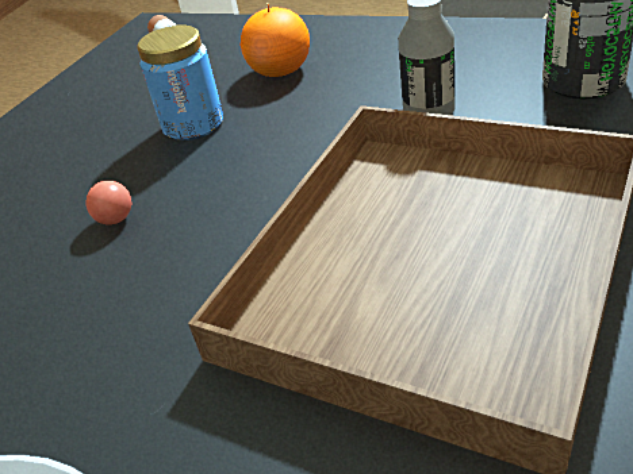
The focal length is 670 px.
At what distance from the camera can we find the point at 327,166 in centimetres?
58.0

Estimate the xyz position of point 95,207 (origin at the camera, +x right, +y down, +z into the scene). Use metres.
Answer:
(-0.195, -0.026, 0.582)

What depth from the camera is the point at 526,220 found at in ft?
1.725

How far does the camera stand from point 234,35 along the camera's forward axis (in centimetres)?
90.1

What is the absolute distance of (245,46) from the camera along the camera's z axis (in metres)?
0.751

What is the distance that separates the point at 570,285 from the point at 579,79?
0.257 metres

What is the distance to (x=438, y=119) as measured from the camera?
59.6 cm

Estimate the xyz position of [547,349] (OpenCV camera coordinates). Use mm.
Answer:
(146, 71, 430)

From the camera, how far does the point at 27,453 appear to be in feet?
1.405

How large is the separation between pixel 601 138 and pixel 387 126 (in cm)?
18.4

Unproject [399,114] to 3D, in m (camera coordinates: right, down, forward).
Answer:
(0.075, -0.112, 0.610)

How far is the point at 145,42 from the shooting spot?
2.163 feet

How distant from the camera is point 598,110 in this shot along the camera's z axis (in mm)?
634

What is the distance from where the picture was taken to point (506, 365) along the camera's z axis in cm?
42.5
